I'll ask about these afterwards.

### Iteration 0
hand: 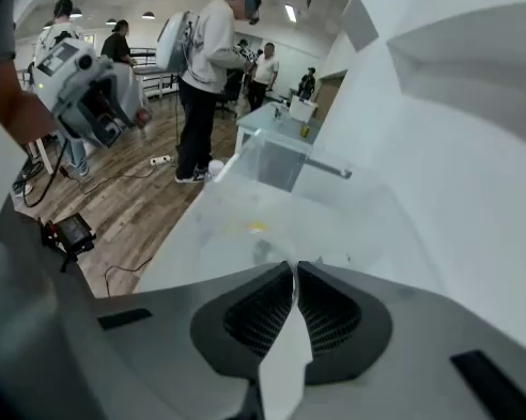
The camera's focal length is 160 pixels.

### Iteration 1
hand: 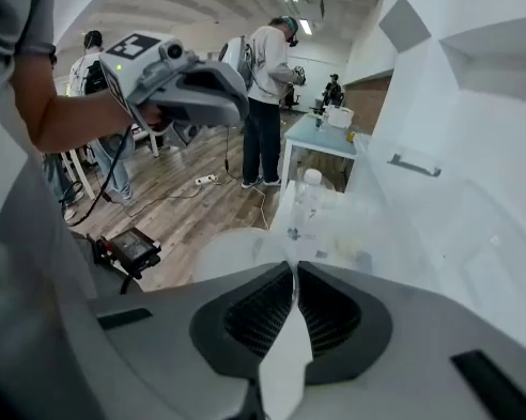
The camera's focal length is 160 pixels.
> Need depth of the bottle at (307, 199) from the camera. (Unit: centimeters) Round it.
39 centimeters
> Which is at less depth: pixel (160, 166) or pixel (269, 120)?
pixel (269, 120)
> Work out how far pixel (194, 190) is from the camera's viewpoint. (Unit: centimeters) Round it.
179 centimeters
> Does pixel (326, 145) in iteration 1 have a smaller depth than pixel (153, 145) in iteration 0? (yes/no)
yes
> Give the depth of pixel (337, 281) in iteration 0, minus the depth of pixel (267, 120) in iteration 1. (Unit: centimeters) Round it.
-127 centimeters
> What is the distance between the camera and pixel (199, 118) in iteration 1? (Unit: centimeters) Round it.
14 centimeters
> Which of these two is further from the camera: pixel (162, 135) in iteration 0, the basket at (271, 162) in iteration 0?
pixel (162, 135) in iteration 0
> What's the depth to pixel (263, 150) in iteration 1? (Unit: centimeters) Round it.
157 centimeters
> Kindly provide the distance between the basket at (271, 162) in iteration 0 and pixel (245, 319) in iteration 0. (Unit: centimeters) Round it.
44 centimeters
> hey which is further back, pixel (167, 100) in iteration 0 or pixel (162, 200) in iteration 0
pixel (167, 100) in iteration 0
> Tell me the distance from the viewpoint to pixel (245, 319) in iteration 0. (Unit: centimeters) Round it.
7 centimeters
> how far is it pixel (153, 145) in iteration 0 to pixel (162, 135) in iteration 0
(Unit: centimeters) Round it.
32 centimeters
